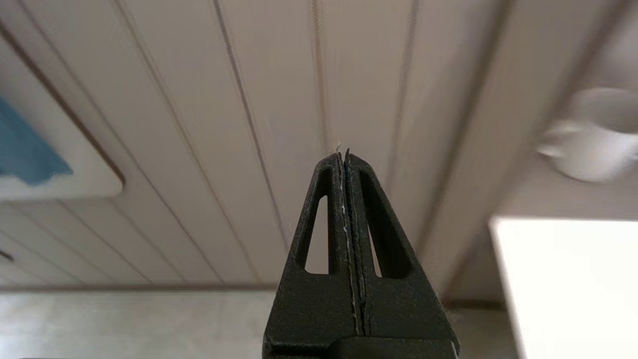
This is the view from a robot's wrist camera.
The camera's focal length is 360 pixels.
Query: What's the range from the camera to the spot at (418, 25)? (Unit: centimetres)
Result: 48.0 centimetres
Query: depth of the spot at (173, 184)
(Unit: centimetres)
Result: 76.0 centimetres
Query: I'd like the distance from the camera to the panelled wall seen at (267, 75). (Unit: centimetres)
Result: 54.3 centimetres
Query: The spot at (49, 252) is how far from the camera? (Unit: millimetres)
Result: 1026 millimetres
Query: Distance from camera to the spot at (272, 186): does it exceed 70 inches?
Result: No
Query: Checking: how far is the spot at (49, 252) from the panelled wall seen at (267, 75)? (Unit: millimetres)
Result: 941 millimetres
